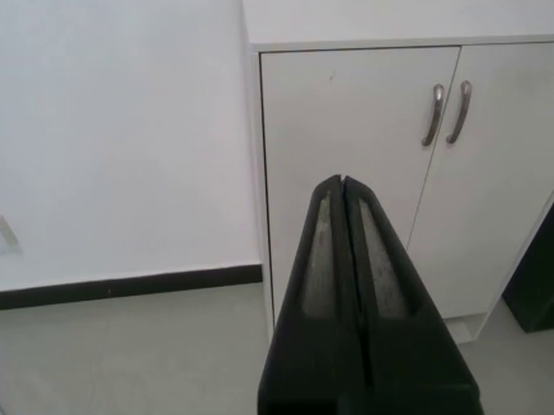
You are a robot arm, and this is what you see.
Query: camera to the spot at pixel (x=144, y=322) distance pls
[inches]
Result: The camera is 48.5 inches from the spot at pixel (x=144, y=322).
Query: Range to the spot at pixel (x=466, y=103) (inches)?
Result: About 23.7 inches.
Query: In this picture, how far from the camera is the spot at pixel (x=534, y=272) (inches)?
Result: 43.3 inches.
Query: Which one is less deep in the scene, the spot at pixel (x=256, y=279) or the spot at pixel (x=43, y=236)?
Result: The spot at pixel (x=43, y=236).
Query: Is it more than 20 inches from the camera to the spot at pixel (x=339, y=5)? True or false?
Result: true
